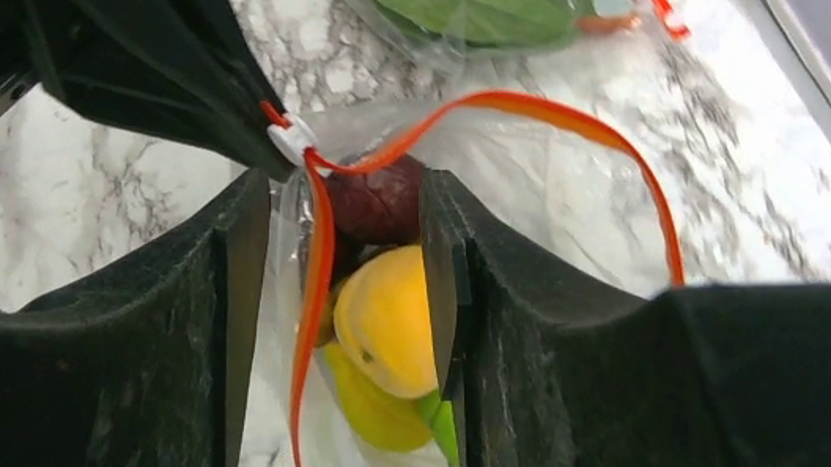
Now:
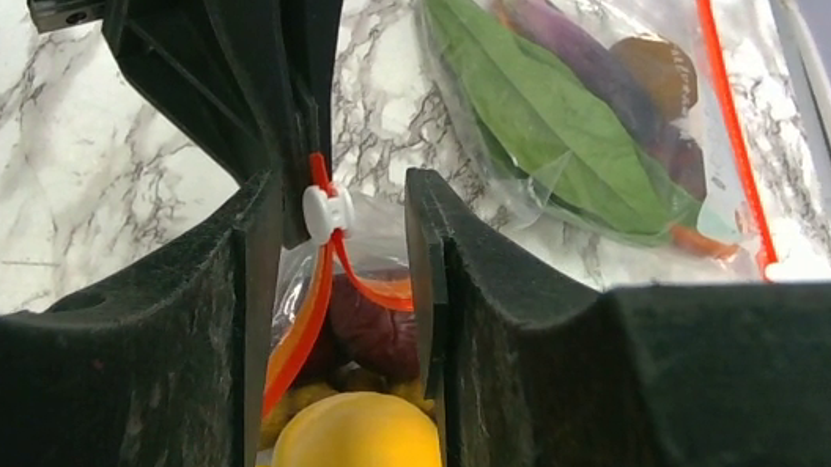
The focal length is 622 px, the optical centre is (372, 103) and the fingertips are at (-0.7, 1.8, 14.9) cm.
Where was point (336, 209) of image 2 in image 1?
[296, 134]
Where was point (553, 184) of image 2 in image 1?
[463, 33]
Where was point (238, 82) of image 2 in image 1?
[171, 78]
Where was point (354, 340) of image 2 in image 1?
[360, 229]
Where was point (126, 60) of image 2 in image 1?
[79, 105]
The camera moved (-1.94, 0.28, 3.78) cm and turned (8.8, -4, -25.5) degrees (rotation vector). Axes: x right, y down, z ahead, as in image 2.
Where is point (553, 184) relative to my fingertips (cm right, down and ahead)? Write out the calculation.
In image 1: (463, 33)
Lens distortion: small
Without the rotation = (463, 33) rotated by (-8.8, 4, 25.5) degrees = (507, 182)
Shift in x = 507 − 553 = -46 px
Pixels from centre = 507 − 372 = 135 px
Depth = (focal length × move right − pixels from centre × move ahead) ÷ shift = (622 × (-1.94) − 135 × 3.78) ÷ (-46) = (-1206.68 − 510.3) ÷ (-46) = -1716.98 ÷ (-46) = 37.3 cm
Right of the camera = (x − centre x) × depth ÷ focal length = (553 − 372) × 37.3 ÷ 622 = 10.9 cm
Down from the camera = (y − centre y) × depth ÷ focal length = (184 − 103) × 37.3 ÷ 622 = 4.9 cm
Offset = (right, down, depth) − fingertips = (10.9, 4.9, 37.3) − (-0.7, 1.8, 14.9) = (11.6, 3.1, 22.4) cm
Would closing now pinch that exact spot? no
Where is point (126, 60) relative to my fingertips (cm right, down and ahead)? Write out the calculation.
In image 1: (79, 105)
Lens distortion: too large to triangulate
Depth by eye ≈ 18.2 cm
Right of the camera = (x − centre x) × depth ÷ focal length = (126 − 372) × 18.2 ÷ 622 = -7.2 cm
Down from the camera = (y − centre y) × depth ÷ focal length = (60 − 103) × 18.2 ÷ 622 = -1.3 cm
Offset = (right, down, depth) − fingertips = (-7.2, -1.3, 18.2) − (-0.7, 1.8, 14.9) = (-6.5, -3.1, 3.3) cm
Would closing now pinch that exact spot? no
